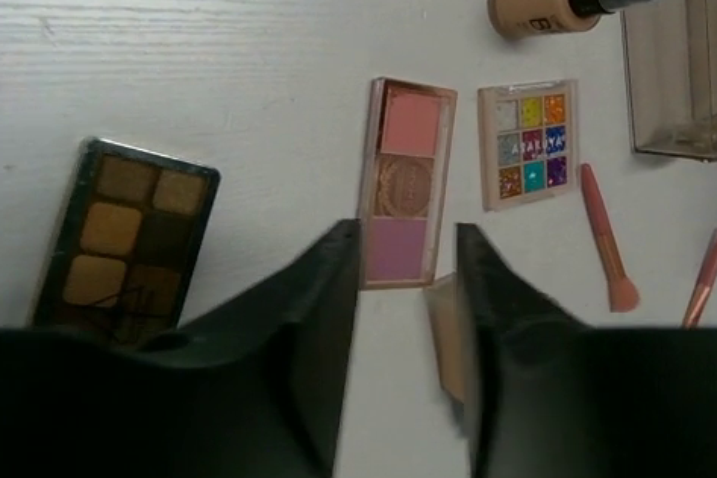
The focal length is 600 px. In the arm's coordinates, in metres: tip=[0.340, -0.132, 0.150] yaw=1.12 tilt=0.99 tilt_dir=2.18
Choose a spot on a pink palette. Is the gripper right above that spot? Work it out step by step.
Pink palette: pixel (407, 175)
Going straight down, the gripper lands at: (231, 187)
Error right in the image: about 0.086 m
Error up in the image: about 0.002 m
Image right, in the arm's axes = (cos(yaw), sin(yaw)) = (cos(1.12), sin(1.12)) = (0.436, 0.900)
Image up, in the arm's axes = (-sin(yaw), cos(yaw)) = (-0.900, 0.436)
Move = error right * image right + error up * image up = 0.086 * (0.436, 0.900) + 0.002 * (-0.900, 0.436) = (0.036, 0.078) m
New position = tip + move = (0.340, -0.132) + (0.036, 0.078) = (0.376, -0.054) m
Length of the move = sqrt(0.036^2 + 0.078^2) = 0.086 m
Lined up (within 0.02 m)? 0.086 >= 0.02, so no
